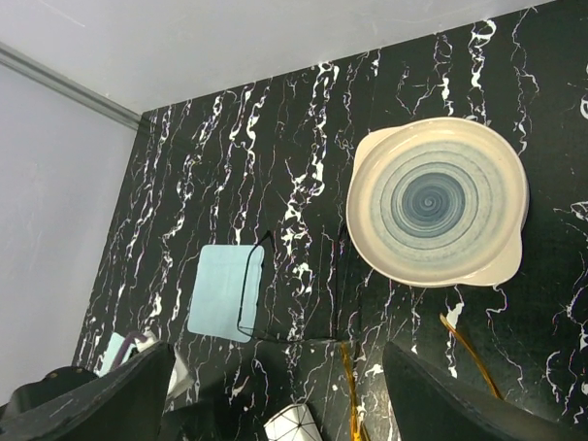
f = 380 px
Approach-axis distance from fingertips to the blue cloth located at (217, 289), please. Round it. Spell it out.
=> Nineteen centimetres
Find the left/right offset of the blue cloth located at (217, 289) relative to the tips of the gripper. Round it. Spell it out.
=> Nine centimetres to the left
